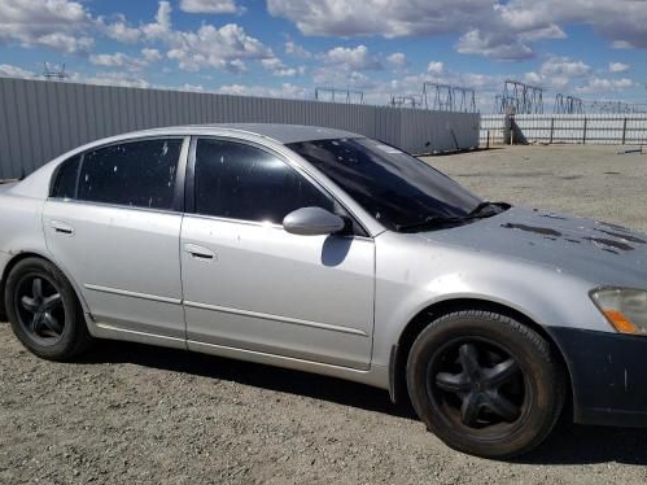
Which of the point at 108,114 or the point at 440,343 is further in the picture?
the point at 108,114

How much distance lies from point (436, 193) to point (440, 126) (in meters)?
34.3

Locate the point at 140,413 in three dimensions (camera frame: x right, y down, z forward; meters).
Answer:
(-0.99, 0.93, 3.48)

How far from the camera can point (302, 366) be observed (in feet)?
11.0

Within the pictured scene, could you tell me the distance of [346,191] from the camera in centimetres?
333

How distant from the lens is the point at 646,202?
39.7 feet

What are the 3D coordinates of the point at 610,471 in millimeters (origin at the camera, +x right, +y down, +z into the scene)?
(1284, 1025, 2793)

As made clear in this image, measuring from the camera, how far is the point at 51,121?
55.5 ft

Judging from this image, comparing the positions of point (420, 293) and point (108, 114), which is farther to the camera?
point (108, 114)

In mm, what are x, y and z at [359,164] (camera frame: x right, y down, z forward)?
(211, -452, 3694)

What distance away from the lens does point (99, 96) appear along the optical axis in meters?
18.1

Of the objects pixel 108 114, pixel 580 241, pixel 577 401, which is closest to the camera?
pixel 577 401

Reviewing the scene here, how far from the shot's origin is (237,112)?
22539mm

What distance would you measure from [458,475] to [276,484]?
2.64 feet

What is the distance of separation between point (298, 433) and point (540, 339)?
4.22 feet

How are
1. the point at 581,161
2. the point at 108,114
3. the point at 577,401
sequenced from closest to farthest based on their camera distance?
1. the point at 577,401
2. the point at 108,114
3. the point at 581,161

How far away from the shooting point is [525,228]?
3.45m

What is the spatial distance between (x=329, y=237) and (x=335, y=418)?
0.97 m

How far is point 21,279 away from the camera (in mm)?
4220

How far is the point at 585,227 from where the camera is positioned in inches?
146

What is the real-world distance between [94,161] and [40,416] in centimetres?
161

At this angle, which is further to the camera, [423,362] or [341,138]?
[341,138]

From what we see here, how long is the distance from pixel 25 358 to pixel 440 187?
2942 mm
